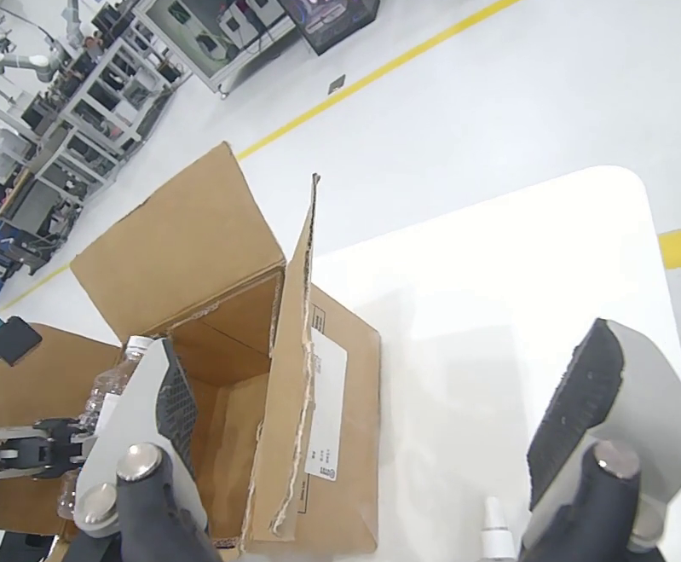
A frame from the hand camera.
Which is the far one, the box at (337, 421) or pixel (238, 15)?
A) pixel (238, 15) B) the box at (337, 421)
A) pixel (238, 15)
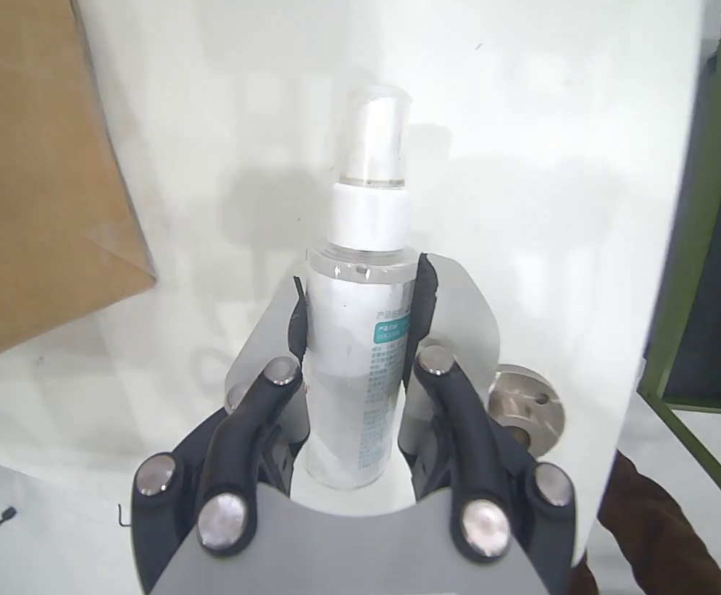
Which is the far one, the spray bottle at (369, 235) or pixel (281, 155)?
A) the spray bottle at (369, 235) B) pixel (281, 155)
B) pixel (281, 155)
